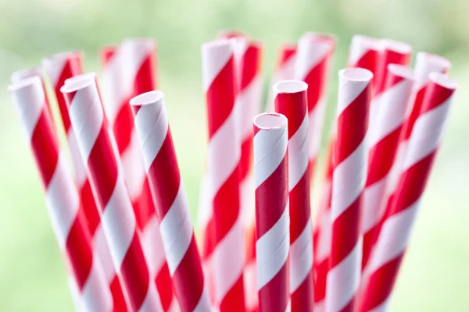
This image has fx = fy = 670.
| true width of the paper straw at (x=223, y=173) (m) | 0.006 |
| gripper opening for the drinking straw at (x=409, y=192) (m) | 0.005 |
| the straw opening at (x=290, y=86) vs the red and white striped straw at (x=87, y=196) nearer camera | straw opening |
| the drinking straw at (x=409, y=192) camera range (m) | 0.128 |
